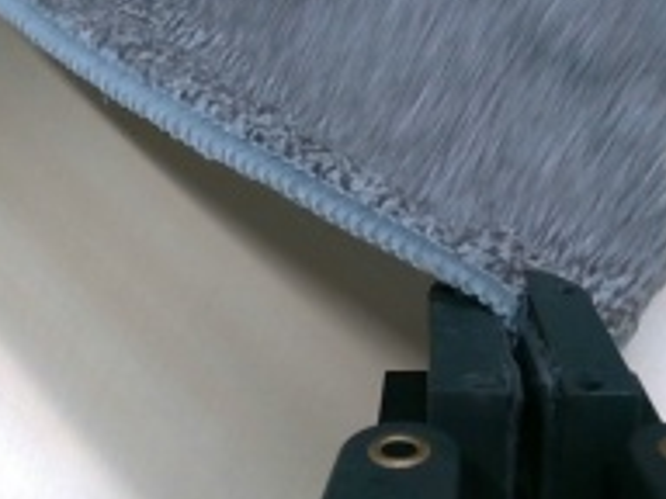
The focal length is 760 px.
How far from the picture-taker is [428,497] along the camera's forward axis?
65mm

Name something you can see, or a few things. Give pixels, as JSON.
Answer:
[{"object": "cloth", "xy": [431, 57]}]

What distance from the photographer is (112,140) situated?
211 millimetres

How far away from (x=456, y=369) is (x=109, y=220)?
134mm

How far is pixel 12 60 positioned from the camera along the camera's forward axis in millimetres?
228

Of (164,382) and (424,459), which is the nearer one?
(424,459)

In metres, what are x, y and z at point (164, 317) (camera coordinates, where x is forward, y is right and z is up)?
(0.182, -0.038, -0.016)

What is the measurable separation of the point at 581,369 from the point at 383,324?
0.099 meters

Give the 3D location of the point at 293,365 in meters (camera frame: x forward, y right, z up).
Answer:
(0.174, -0.008, -0.027)

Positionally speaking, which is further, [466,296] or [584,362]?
[466,296]

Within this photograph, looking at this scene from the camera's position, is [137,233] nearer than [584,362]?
No

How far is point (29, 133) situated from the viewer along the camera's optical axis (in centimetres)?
21.3

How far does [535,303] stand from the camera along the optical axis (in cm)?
10.2

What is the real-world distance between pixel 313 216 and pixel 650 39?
102 mm

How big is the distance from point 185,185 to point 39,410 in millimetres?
65

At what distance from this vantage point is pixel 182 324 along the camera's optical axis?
7.12 inches

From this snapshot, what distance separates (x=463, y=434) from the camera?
7.9cm

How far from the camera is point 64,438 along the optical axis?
168mm
